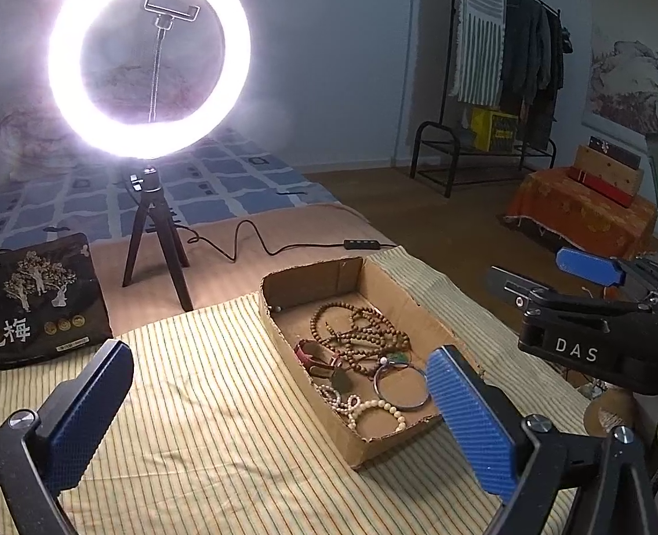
(1) Can you tell if the surface at (543, 76) is closer to the camera than the surface at (24, 115)?
A: Yes
B: No
Solution: B
(2) So how far away from us is the surface at (494, 444) in this picture?
A: 3.0 inches
B: 5.4 inches
Solution: A
(3) The surface at (169, 199) is how far from the camera?
A: 32.0 inches
B: 19.3 inches
Solution: A
(4) Guess how far the surface at (562, 80) is from the lens.
A: 73.6 inches
B: 145.7 inches
Solution: A
(5) Which is farther away in this picture, the surface at (345, 157) or the surface at (200, 173)?
A: the surface at (200, 173)
B: the surface at (345, 157)
Solution: B
